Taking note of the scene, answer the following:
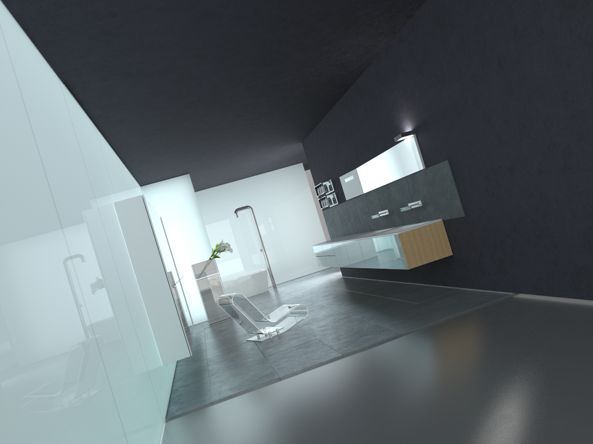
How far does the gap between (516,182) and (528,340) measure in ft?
6.29

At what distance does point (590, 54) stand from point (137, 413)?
4777 millimetres

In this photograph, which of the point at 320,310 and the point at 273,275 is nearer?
the point at 320,310

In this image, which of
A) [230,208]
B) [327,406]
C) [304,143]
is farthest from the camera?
[230,208]

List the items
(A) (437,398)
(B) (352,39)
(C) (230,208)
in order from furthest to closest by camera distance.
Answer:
(C) (230,208), (B) (352,39), (A) (437,398)

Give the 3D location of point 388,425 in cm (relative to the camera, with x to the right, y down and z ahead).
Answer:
(67, 139, 371)

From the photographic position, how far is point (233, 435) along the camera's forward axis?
4.45 meters

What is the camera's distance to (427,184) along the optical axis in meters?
7.67

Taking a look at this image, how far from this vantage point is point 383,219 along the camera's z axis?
32.0 feet

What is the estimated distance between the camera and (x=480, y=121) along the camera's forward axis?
6.00m

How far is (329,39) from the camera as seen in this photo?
664cm

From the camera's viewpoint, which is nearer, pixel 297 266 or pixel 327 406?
pixel 327 406

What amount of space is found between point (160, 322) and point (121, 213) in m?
1.51

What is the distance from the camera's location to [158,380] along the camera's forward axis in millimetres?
5880

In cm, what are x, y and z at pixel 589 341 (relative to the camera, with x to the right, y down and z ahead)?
(236, 88, 413)

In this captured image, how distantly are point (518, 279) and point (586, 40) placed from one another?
9.56ft

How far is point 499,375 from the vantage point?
4.01m

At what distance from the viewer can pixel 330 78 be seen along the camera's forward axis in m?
8.52

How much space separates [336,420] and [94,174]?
3.78m

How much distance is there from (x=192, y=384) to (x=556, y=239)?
4.69m

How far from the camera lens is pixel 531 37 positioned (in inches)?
191

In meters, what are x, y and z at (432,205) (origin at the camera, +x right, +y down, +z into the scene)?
(2.04, -0.42, 7.70)
